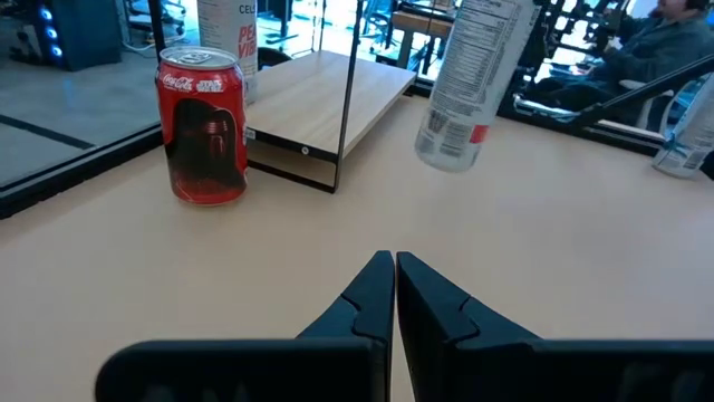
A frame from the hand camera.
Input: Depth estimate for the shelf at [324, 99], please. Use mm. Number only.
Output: 473
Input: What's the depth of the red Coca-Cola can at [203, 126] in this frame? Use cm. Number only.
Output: 27.0
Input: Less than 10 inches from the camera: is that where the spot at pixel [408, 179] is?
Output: no
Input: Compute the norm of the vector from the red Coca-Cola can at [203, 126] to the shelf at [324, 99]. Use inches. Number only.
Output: 9.0
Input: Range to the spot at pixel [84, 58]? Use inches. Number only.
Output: 95.8
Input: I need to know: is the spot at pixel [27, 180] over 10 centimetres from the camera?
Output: yes
